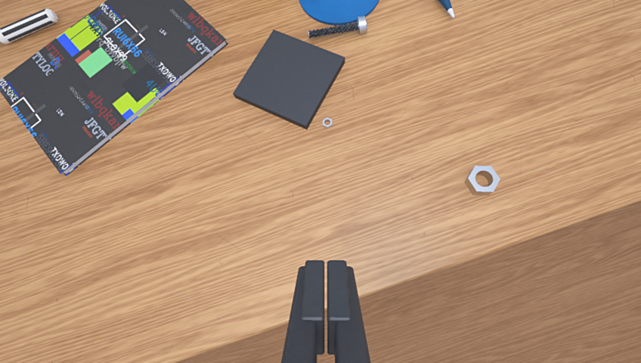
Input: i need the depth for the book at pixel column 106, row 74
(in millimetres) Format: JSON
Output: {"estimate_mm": 432}
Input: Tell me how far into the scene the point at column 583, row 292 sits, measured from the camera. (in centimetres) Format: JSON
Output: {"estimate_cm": 110.2}
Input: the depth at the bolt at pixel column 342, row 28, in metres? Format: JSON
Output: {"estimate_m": 0.417}
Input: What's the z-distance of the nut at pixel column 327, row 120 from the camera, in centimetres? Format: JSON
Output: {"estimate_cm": 39.7}
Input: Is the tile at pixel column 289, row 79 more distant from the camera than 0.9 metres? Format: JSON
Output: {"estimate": false}
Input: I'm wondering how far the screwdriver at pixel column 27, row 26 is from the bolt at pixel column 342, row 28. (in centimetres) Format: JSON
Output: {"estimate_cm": 38.9}
